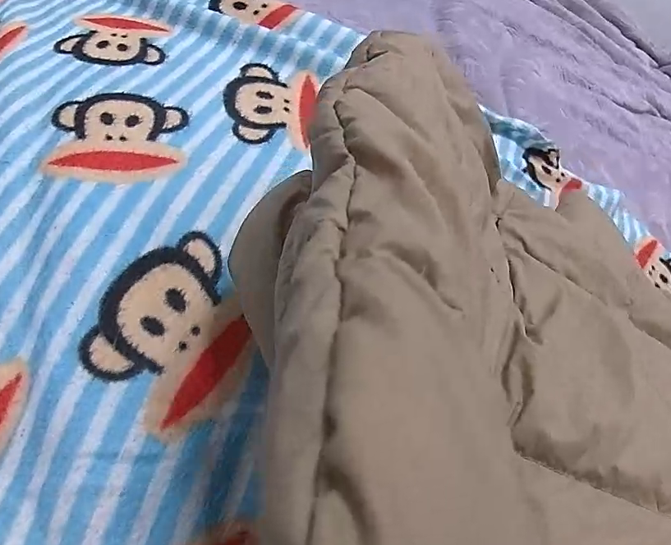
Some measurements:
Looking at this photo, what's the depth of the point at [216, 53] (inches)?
Approx. 13.1 inches

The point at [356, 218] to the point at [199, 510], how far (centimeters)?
Approx. 12.8 centimeters

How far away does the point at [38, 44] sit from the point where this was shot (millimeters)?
Approx. 272 millimeters

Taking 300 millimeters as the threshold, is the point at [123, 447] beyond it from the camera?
No

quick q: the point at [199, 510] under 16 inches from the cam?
Yes

